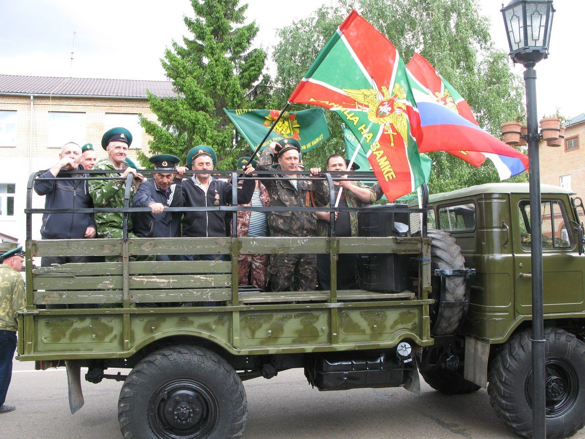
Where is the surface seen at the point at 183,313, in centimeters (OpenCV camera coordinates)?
(-88, 76, 393)

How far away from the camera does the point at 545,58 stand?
12.6 feet

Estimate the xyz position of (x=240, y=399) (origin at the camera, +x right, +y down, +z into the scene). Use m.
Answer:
(-0.43, 1.47, 3.99)

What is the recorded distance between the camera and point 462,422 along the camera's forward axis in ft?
16.3

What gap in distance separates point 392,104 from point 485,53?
14.0 meters

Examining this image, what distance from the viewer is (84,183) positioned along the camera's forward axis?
4.44m

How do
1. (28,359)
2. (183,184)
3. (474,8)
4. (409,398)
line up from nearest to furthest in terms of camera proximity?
(28,359) < (183,184) < (409,398) < (474,8)

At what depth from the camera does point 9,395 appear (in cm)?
600

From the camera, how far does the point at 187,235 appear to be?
14.8ft

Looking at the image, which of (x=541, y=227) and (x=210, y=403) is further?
(x=541, y=227)

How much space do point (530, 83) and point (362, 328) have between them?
2423 mm

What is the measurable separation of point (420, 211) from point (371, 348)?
4.27ft

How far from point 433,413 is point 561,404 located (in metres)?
1.28

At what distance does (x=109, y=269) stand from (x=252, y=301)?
1.17m

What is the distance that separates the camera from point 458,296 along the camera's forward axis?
175 inches

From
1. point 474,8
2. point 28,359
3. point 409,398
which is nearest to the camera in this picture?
point 28,359

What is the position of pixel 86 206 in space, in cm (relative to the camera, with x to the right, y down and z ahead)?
(-188, -12, 444)

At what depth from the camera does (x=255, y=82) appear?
1598 cm

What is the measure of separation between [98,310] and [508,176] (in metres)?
3.93

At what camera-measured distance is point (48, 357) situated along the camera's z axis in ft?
12.4

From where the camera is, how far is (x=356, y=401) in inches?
224

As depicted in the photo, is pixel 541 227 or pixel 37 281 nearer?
pixel 37 281

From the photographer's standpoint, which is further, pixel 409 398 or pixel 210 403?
pixel 409 398
